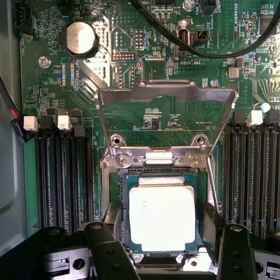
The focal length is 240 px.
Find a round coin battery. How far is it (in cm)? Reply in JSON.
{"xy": [80, 39], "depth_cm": 15.1}
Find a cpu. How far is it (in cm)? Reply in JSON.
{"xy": [161, 216], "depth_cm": 14.5}
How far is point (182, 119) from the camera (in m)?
0.159
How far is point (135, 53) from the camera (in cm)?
15.6
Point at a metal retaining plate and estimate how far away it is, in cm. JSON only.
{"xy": [166, 90], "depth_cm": 9.7}
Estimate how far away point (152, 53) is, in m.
0.156
